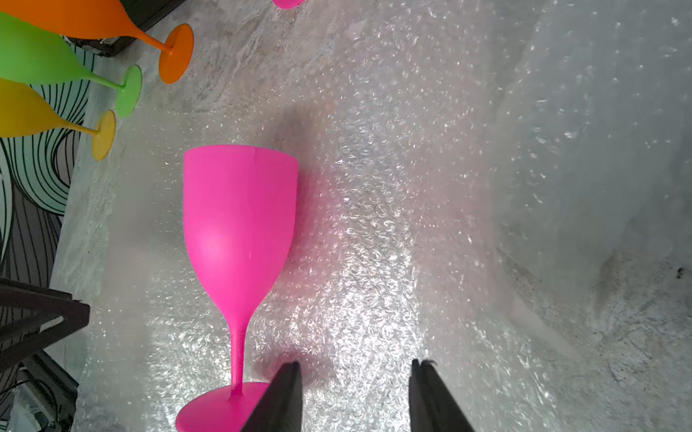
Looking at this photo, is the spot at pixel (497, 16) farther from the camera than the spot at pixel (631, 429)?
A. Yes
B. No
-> A
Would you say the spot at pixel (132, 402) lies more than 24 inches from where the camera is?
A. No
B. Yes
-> A
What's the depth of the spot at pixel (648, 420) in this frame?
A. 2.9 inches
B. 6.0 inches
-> B
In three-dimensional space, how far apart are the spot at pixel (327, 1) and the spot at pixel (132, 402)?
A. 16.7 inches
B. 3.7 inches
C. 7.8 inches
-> A
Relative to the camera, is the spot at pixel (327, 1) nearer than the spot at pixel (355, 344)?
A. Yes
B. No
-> B
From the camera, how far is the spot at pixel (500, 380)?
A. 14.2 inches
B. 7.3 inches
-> B
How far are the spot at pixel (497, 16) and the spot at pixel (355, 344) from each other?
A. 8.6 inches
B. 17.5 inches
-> A
